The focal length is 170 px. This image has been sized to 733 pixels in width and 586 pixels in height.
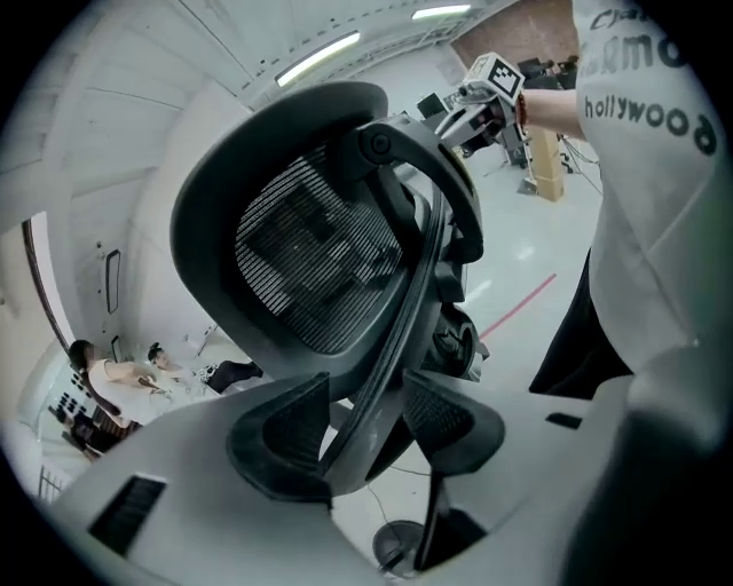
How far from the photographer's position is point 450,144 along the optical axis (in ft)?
0.699

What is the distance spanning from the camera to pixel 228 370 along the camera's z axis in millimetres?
1448
